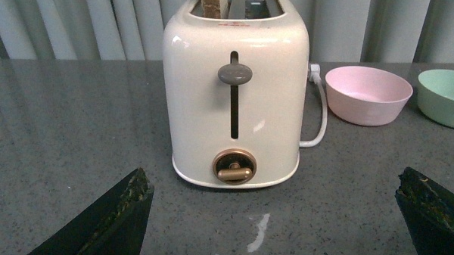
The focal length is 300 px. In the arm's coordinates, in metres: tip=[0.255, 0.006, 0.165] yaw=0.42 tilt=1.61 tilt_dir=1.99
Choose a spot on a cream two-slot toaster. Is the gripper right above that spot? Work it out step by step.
Cream two-slot toaster: pixel (236, 105)
Spot straight below the gripper: below the picture
Offset right in the picture ≈ -0.013 m
Offset up in the picture ≈ 0.134 m
Picture right, in the arm's axes = (cos(yaw), sin(yaw)) = (cos(0.42), sin(0.42)) = (0.913, 0.408)
Picture up, in the arm's axes = (-sin(yaw), cos(yaw)) = (-0.408, 0.913)
Move = offset right × picture right + offset up × picture up = -0.013 × (0.913, 0.408) + 0.134 × (-0.408, 0.913) = (-0.067, 0.117) m
Target = tip + move = (0.255, 0.006) + (-0.067, 0.117) = (0.188, 0.123) m
Length of the move = √((-0.067)² + 0.117²) = 0.135 m
Lined up (within 0.02 m)? 0.135 ≥ 0.02, so no
